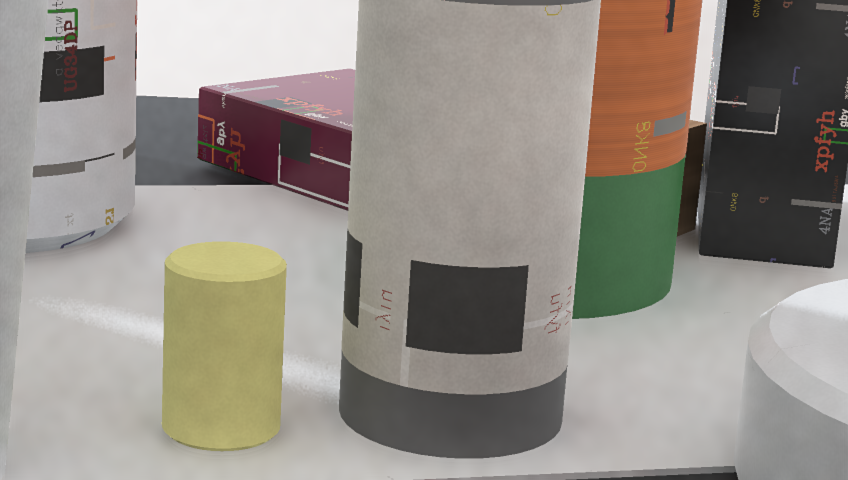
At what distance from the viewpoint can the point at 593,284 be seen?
1.514 feet

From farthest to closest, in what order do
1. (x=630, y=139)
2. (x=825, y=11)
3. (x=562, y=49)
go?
(x=825, y=11) > (x=630, y=139) > (x=562, y=49)

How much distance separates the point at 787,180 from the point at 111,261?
0.667 feet

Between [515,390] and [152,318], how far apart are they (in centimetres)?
11.8

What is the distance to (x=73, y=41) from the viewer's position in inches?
18.64

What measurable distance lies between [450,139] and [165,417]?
0.087 meters

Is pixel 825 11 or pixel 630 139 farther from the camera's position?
pixel 825 11

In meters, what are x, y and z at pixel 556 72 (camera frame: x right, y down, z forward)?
(0.027, -0.034, 0.350)

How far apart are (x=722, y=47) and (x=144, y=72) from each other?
2864 mm

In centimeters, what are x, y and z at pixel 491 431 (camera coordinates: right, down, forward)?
(1.5, 4.1, 36.8)

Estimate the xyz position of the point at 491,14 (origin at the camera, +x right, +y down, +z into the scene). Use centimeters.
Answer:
(1.4, -4.5, 34.1)

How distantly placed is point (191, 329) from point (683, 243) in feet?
0.741

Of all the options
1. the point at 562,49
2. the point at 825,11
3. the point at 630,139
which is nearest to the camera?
the point at 562,49

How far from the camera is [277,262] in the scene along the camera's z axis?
364mm

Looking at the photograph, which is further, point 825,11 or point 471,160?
point 825,11

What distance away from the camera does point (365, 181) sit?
36.4cm

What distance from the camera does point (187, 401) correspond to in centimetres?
36.2

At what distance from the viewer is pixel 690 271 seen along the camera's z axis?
0.511 metres

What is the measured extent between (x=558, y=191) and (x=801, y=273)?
0.590 ft

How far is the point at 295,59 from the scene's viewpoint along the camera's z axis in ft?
10.690

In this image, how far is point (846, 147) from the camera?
1.678ft

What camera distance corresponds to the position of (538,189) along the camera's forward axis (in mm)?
356
